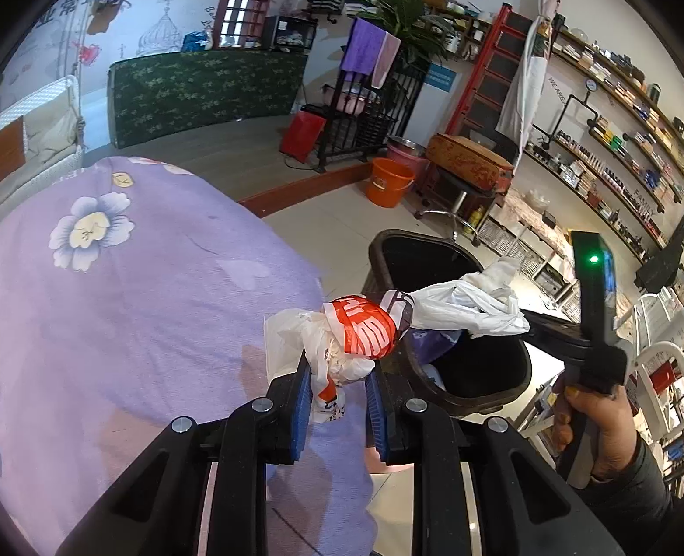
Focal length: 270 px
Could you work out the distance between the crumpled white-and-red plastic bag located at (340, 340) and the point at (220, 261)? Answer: Looks like 6.7in.
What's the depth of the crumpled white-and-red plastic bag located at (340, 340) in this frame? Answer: The camera is 4.2in from the crumpled white-and-red plastic bag located at (340, 340).
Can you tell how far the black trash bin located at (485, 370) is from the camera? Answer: It's about 14.9in away.
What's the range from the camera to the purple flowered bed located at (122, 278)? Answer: Approximately 7.8in.
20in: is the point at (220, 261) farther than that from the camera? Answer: No.
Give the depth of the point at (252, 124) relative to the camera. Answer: It's roughly 82.0in from the lens.
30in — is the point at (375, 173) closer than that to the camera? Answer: No.
